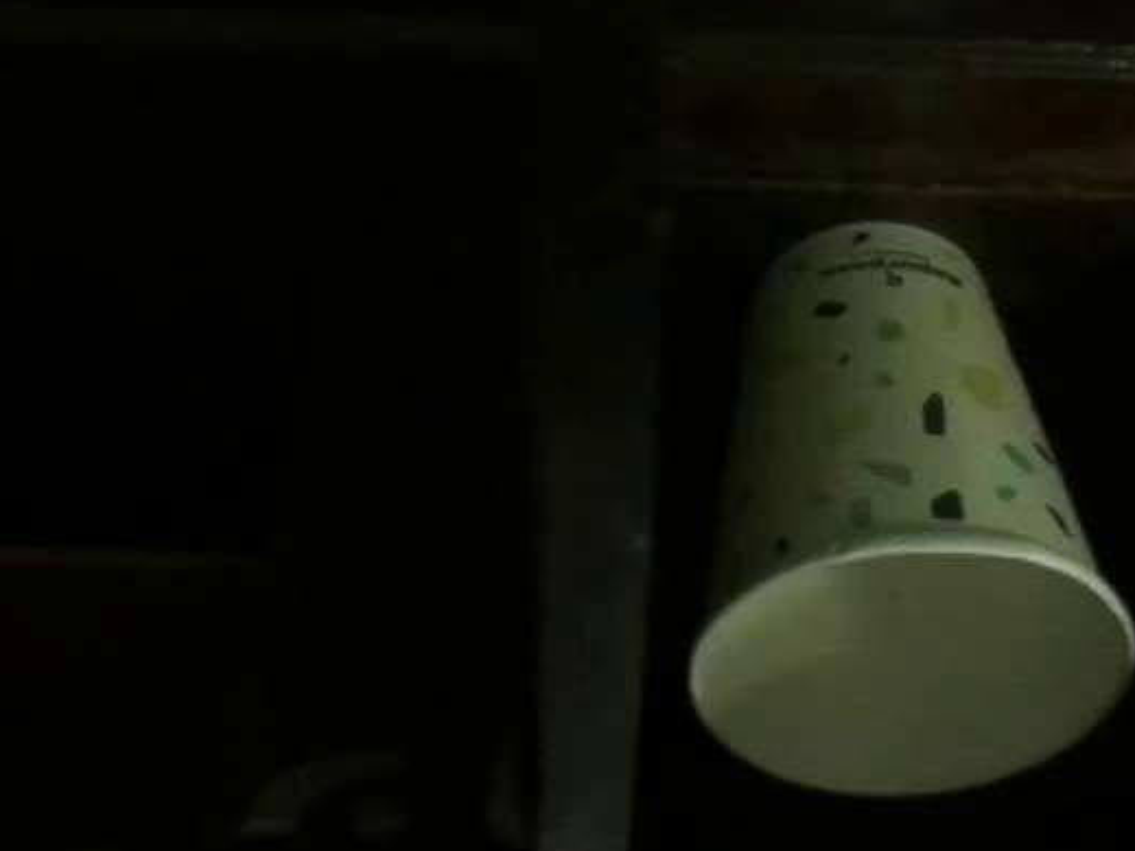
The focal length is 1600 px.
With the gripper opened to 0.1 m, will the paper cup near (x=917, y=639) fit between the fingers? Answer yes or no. Yes
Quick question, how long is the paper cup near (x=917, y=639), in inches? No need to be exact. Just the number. 5
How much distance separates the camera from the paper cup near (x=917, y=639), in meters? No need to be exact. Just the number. 0.31
